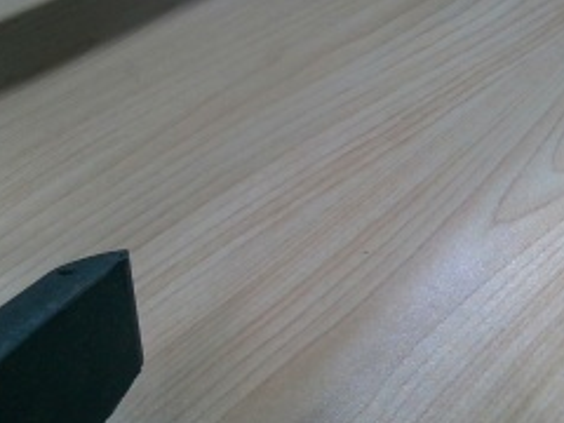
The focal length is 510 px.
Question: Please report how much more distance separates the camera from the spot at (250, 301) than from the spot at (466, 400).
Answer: 0.032 meters.

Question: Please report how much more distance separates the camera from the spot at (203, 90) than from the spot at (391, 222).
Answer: 0.075 meters.

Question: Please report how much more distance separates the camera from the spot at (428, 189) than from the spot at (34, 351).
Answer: 0.103 meters.

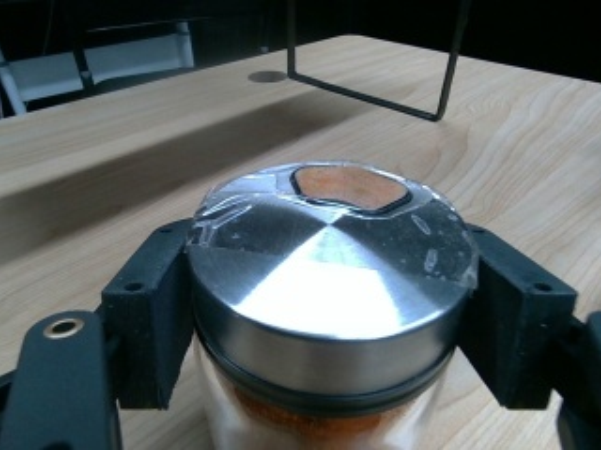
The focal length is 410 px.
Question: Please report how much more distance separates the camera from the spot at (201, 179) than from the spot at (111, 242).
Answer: 0.059 meters.

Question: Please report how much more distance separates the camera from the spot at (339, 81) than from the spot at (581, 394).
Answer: 0.389 meters.

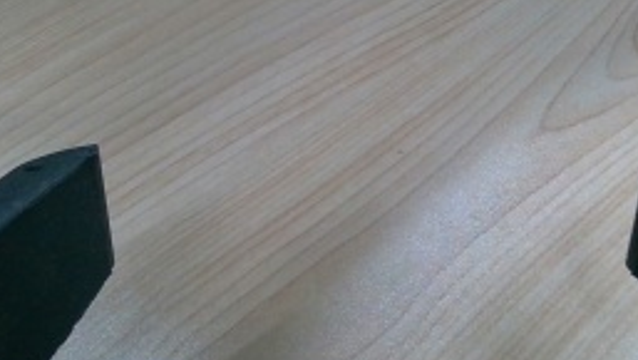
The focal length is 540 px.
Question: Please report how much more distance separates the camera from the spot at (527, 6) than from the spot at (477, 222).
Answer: 0.052 meters.

